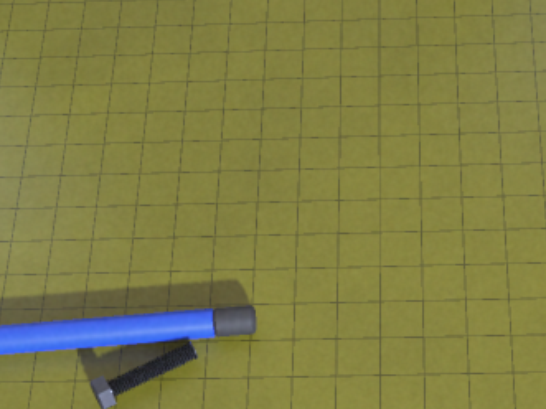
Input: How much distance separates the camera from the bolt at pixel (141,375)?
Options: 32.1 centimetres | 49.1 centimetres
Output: 49.1 centimetres
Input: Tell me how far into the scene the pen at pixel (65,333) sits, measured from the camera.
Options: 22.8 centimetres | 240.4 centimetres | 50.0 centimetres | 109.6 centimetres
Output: 50.0 centimetres
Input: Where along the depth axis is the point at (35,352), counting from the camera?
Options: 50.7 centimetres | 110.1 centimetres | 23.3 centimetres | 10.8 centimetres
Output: 50.7 centimetres
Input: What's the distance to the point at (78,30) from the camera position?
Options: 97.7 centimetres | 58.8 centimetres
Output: 58.8 centimetres
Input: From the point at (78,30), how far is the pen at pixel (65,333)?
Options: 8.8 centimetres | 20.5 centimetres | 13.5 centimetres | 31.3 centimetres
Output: 13.5 centimetres
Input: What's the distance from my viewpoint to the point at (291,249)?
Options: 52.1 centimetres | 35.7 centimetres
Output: 52.1 centimetres
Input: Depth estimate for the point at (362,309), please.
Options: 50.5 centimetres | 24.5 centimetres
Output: 50.5 centimetres
